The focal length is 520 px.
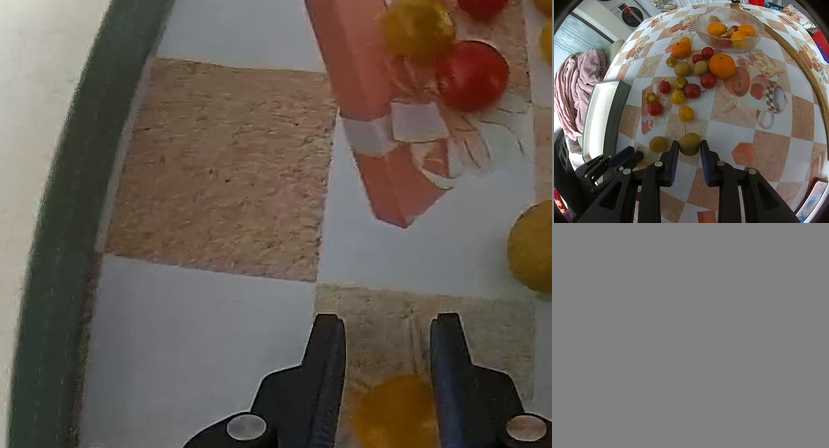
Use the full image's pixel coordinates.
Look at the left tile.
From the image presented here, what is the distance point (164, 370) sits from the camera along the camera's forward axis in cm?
13.8

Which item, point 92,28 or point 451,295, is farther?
point 92,28

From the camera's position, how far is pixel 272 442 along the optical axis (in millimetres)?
76

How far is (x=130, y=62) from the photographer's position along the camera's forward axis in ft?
0.494

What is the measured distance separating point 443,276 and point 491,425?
0.063 m

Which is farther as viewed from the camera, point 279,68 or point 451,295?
point 279,68

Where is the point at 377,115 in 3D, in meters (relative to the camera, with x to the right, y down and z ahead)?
(0.031, -0.033, 0.154)

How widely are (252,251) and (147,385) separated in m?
0.048

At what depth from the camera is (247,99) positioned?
159mm

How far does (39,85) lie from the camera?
0.161 m

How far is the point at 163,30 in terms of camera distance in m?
0.170

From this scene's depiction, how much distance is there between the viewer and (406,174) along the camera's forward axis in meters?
0.148

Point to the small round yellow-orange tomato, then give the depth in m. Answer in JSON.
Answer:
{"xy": [393, 414], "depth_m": 0.121}

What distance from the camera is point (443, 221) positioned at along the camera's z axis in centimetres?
14.3

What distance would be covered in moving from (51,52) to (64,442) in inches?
4.95

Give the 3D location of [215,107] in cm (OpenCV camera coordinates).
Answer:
(-2.0, -3.6, 16.0)

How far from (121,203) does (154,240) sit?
0.053 feet
